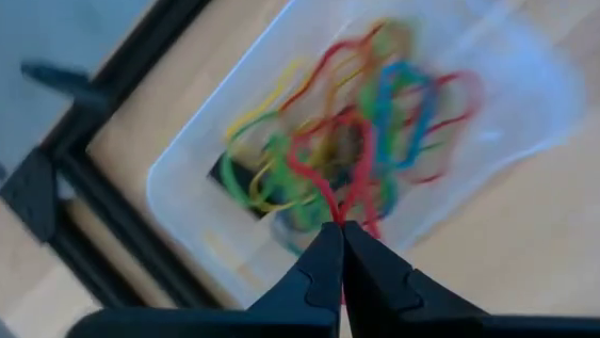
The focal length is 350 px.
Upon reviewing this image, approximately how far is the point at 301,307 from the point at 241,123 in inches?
8.58

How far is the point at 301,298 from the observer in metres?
0.060

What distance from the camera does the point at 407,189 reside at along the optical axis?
0.251 metres

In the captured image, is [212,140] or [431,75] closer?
[431,75]

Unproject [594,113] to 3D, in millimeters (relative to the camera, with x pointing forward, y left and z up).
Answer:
(226, -193, 36)

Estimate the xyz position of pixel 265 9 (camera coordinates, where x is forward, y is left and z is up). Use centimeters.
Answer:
(25.4, 2.5, 11.6)

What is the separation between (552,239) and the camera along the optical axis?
23.8 cm

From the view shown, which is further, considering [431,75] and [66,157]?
[66,157]

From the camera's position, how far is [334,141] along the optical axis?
0.245 m

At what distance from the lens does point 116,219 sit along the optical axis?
28.1 centimetres

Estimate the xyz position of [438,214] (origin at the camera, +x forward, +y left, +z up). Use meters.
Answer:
(0.249, -0.100, -0.033)

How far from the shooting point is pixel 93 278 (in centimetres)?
28.6

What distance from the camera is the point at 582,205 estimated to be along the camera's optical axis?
0.763 feet

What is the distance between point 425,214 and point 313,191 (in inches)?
3.34

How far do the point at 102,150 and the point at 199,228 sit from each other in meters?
0.106

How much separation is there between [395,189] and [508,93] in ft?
0.324

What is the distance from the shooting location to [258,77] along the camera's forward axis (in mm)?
260

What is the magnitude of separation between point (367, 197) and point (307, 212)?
44mm

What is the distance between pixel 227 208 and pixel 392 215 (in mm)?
128

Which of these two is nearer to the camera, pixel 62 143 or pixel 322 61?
pixel 322 61

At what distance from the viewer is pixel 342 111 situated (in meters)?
0.247
